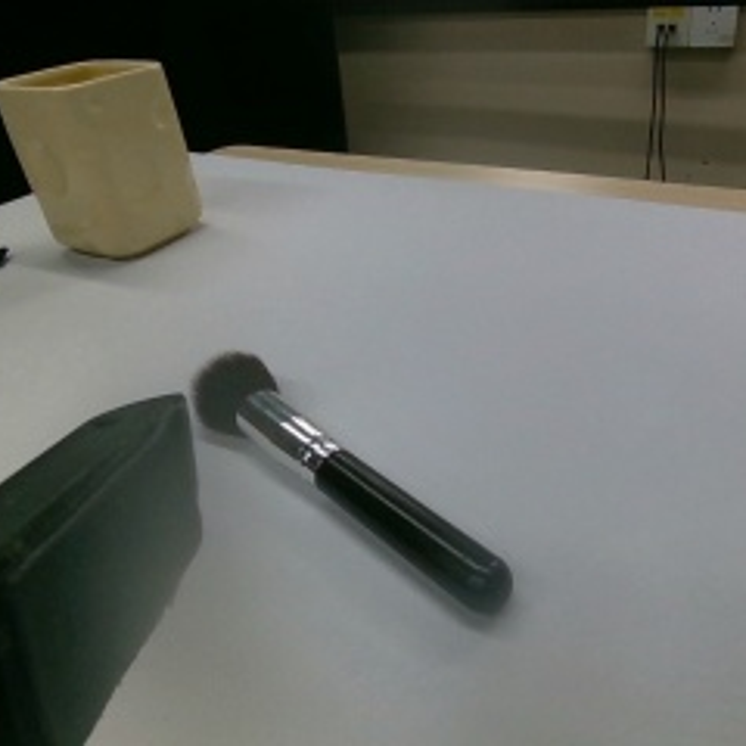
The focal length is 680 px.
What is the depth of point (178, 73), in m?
1.077
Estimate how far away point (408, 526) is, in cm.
20.5
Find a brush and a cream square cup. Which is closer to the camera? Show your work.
Brush: pixel (240, 408), depth: about 26.2 cm
Cream square cup: pixel (91, 116), depth: about 39.3 cm
Depths: 26.2 < 39.3
Closer to the camera: brush
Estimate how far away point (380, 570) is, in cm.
21.0
